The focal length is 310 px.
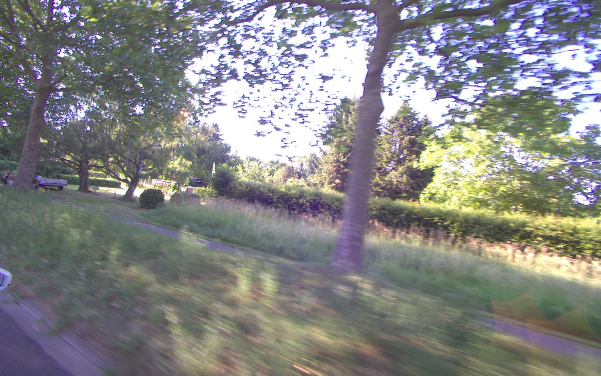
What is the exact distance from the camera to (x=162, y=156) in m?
28.9

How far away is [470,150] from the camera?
58.3ft

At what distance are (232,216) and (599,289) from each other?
56.2 feet

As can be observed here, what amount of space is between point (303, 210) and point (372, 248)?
28.0 feet

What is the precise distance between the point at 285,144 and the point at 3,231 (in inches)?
247

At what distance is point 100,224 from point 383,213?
51.0 feet

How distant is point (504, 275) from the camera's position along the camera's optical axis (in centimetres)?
1169

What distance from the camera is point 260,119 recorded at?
9653 mm

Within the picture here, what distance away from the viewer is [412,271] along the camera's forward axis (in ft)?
39.0

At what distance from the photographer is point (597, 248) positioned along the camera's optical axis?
44.5 feet

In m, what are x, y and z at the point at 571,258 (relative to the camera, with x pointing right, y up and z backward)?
(12.22, -2.70, -14.00)

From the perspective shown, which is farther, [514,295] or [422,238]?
[422,238]

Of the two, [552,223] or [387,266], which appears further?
[552,223]

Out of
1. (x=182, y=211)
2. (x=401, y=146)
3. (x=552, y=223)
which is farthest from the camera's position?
(x=401, y=146)

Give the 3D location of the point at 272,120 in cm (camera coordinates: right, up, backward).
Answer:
(-91, 225, -957)

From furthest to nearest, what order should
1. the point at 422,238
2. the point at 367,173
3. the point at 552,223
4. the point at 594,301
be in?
the point at 422,238, the point at 552,223, the point at 594,301, the point at 367,173

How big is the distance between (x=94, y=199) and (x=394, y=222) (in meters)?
25.1

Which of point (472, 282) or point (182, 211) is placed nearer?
point (472, 282)

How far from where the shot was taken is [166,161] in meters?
27.3

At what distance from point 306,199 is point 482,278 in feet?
41.8

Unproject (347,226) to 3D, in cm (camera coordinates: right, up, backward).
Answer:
(81, -51, -551)

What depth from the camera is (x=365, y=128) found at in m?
5.62

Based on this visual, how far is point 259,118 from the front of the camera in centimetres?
1019
